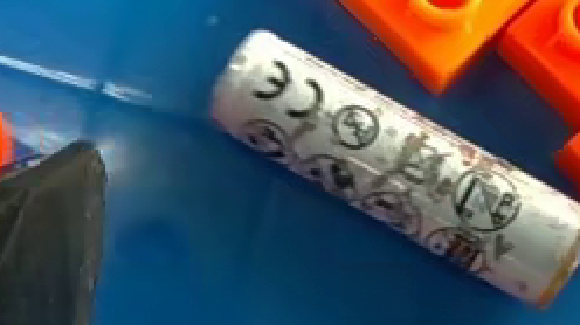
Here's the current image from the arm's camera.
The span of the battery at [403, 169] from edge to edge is 1.5 centimeters.
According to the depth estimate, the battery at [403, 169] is 11.5 centimeters from the camera.
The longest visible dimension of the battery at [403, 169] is 5.0 centimeters.
